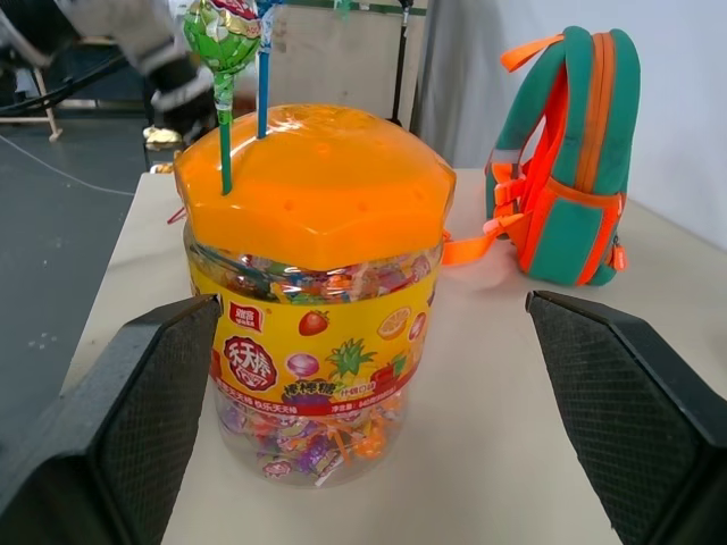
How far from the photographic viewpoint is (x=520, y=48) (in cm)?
50.3

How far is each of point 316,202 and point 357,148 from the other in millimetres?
41

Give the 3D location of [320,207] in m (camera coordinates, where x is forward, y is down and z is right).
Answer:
(0.181, -0.026, -0.014)

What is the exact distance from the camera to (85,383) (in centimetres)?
6.2

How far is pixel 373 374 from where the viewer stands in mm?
220

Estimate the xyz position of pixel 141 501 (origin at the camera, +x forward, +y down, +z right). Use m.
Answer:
(0.062, 0.032, -0.030)

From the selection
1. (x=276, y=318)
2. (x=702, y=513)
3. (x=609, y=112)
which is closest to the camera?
(x=702, y=513)

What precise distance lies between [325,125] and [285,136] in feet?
0.10

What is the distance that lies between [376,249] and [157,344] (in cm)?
13.1

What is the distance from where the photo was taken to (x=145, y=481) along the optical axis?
0.06m

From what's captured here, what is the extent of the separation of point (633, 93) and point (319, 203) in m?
0.39

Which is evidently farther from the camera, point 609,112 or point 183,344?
point 609,112

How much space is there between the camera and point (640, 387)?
0.07 m

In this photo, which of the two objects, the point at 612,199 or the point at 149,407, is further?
the point at 612,199

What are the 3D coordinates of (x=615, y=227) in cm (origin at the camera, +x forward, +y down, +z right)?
(46.2, -4.6, 27.0)

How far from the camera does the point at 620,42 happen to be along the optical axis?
0.43m

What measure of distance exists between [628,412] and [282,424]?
0.646 ft

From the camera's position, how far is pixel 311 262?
7.30 inches

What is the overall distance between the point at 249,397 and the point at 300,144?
0.13 meters

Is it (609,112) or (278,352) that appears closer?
(278,352)

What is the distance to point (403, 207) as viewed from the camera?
193mm

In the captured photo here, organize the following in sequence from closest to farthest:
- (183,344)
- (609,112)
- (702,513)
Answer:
(702,513) < (183,344) < (609,112)

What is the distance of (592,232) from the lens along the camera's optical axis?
1.501 feet
